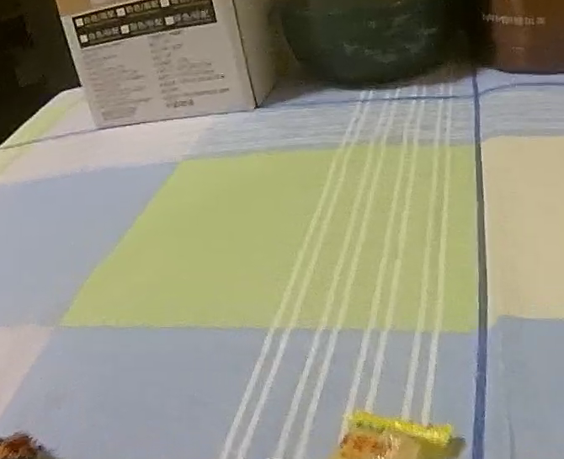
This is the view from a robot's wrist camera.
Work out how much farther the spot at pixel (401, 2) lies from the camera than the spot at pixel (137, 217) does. by 5.3 cm
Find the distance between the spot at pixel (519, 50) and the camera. It's 38.6 cm away.
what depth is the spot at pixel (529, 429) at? Looks like 16.7 cm.
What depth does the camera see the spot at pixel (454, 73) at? Somewhere near 41.7 cm.
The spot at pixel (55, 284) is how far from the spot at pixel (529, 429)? I'd say 22.6 cm.
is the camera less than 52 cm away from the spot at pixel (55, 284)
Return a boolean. True
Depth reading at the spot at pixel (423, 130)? Depth: 35.0 cm.
